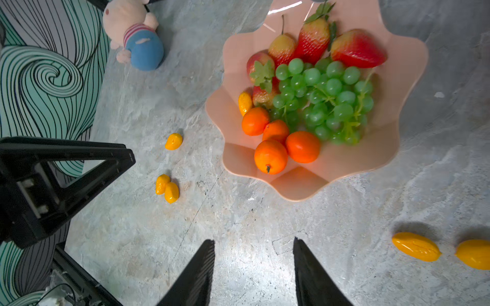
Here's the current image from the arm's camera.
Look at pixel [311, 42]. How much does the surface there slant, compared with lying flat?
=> around 46 degrees
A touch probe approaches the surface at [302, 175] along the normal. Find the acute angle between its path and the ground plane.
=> around 40 degrees
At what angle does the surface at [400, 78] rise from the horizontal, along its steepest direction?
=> around 47 degrees
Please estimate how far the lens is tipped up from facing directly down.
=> around 28 degrees
